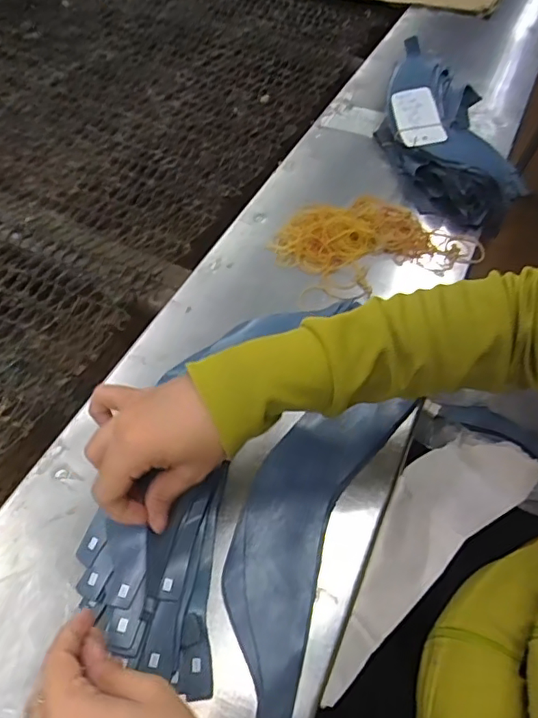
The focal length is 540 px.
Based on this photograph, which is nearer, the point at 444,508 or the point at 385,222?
the point at 444,508

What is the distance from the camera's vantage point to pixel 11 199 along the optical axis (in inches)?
26.64

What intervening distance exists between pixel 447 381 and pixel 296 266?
263 mm

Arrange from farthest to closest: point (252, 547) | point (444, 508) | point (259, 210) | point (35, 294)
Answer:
point (259, 210), point (35, 294), point (444, 508), point (252, 547)

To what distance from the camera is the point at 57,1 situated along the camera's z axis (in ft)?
3.309

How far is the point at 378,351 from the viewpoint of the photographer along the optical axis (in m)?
0.340

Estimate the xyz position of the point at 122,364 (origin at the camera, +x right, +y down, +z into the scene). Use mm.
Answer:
(-135, 5, 494)

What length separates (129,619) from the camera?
1.134ft

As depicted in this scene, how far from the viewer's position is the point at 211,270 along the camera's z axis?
0.572 meters

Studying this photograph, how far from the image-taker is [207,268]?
0.577 metres

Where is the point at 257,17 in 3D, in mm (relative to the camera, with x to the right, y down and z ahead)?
(-22, -658, 1050)

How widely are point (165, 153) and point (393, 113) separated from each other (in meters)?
0.315

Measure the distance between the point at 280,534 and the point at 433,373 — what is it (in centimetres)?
16.1

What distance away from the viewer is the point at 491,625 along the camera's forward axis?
0.359 meters

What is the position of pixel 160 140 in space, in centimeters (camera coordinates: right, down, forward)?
(-15.8, -31.8, 78.9)

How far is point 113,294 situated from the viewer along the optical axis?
0.582 meters

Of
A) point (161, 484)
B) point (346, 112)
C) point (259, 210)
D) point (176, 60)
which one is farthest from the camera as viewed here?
point (176, 60)

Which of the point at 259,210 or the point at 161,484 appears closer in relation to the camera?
the point at 161,484

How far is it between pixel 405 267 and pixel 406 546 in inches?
11.66

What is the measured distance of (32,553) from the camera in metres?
0.387

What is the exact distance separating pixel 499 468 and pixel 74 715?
15.44 inches

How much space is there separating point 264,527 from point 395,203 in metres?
0.440

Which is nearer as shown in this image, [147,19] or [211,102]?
[211,102]
